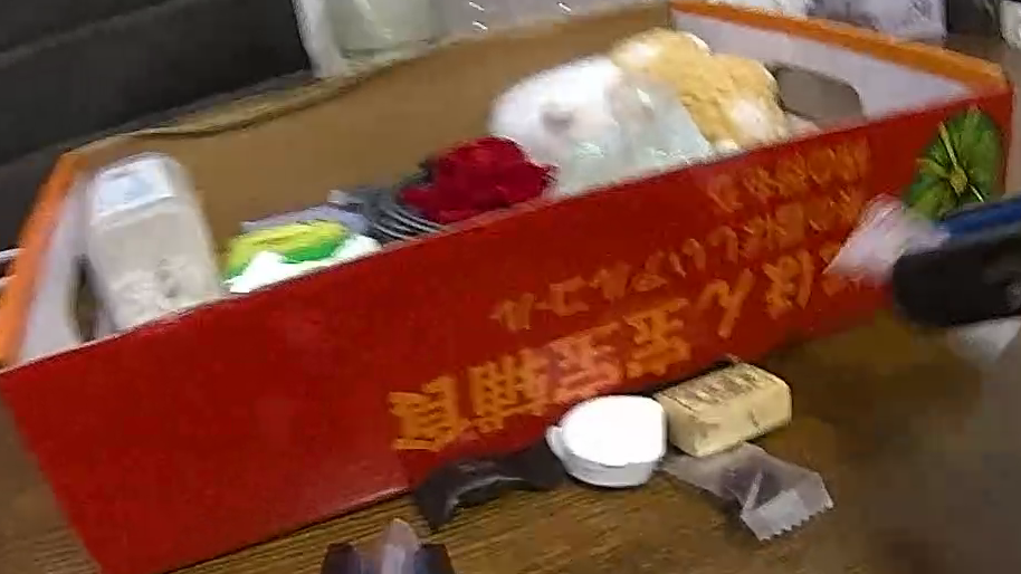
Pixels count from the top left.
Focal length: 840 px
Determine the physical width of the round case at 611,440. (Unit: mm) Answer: 30 mm
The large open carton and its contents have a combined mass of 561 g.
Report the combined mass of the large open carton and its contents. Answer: The carton and its contents have a combined mass of 561 g.
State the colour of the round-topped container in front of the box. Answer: The round-topped container is white.
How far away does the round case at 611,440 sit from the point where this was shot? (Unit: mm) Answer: 201 mm
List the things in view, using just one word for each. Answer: Box, plush, bottle, container, block, wrapper, table, gripper
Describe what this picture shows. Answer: A large open carton with assorted items inside stands on a wooden table, with a few small objects lying in front of it and parts of a gripper at the edges.
